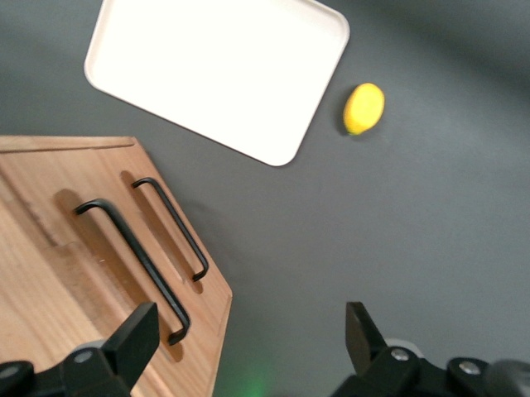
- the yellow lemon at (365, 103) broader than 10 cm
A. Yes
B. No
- B. No
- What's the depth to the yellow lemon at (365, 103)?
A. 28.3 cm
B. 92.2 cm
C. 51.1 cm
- C. 51.1 cm
